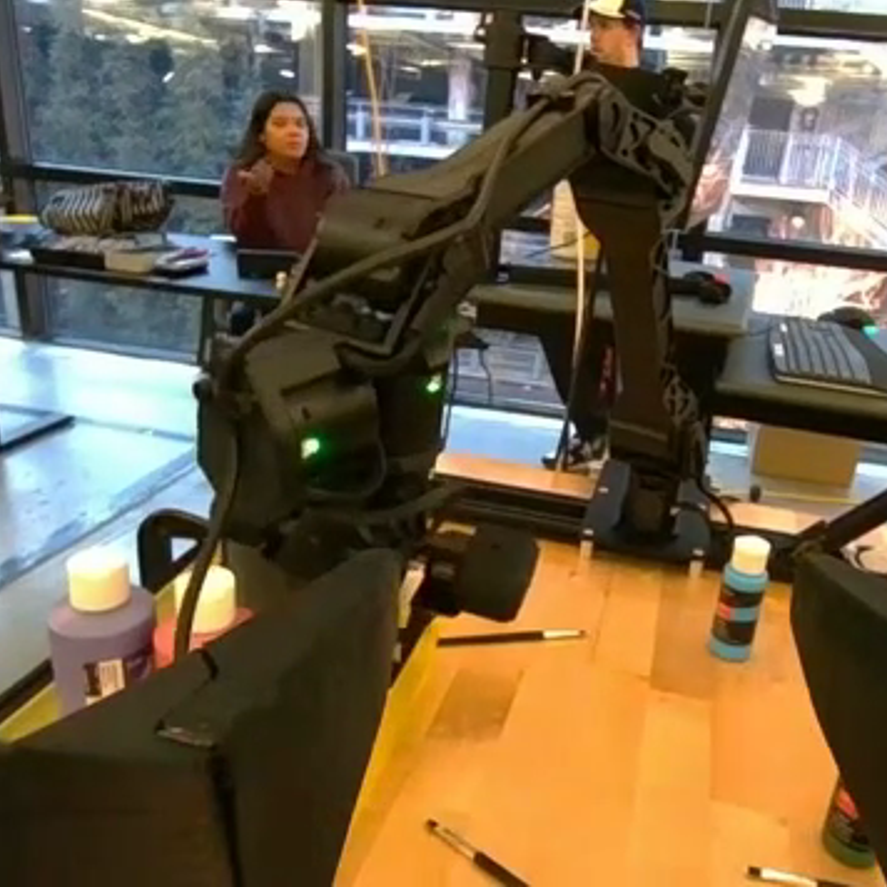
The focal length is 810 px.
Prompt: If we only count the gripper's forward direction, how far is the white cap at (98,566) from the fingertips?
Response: The along-axis distance from the fingertips to the white cap at (98,566) works out to 0.248 metres.

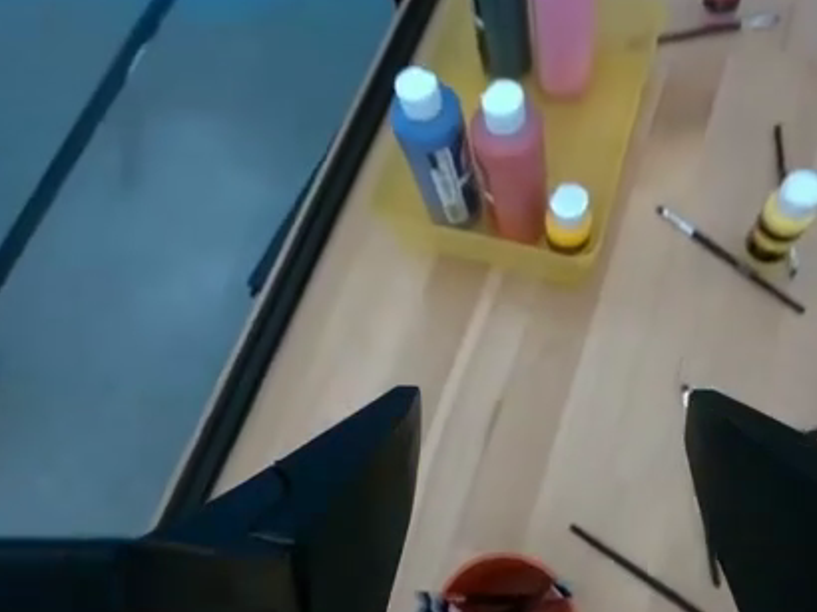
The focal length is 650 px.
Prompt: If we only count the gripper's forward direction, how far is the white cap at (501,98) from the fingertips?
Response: The along-axis distance from the fingertips to the white cap at (501,98) works out to 0.325 metres.

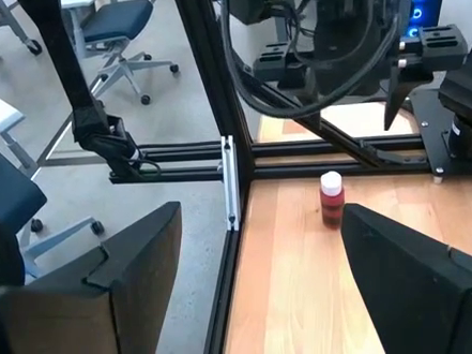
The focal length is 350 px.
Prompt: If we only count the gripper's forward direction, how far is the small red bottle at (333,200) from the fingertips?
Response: The along-axis distance from the fingertips to the small red bottle at (333,200) works out to 0.331 metres.

